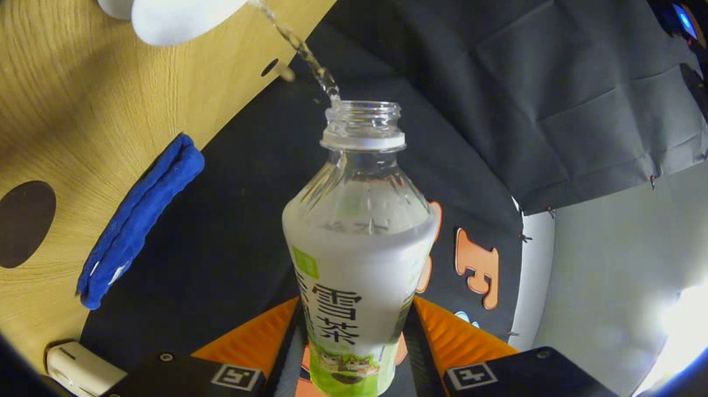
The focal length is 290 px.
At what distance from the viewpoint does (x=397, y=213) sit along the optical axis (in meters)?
0.078

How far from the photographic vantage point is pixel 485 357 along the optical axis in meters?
0.075

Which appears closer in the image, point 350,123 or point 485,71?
point 350,123

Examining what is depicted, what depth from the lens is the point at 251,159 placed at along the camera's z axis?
0.519 meters

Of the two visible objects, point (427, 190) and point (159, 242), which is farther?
point (427, 190)

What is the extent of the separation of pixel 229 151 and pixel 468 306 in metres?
0.766

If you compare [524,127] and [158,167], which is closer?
[158,167]

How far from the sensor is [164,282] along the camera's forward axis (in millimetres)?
358

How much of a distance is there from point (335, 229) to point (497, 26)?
87.1 centimetres

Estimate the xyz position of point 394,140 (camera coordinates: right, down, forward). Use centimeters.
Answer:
(1.2, -1.9, 7.8)

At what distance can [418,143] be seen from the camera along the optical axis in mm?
752

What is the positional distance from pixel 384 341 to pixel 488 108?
924 mm

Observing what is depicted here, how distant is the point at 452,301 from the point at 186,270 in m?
0.635

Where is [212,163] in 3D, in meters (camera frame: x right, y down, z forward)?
(-0.264, -0.070, 0.475)

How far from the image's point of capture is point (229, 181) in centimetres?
48.1

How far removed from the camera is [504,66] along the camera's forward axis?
0.675 m

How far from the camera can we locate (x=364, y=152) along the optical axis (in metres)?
0.080
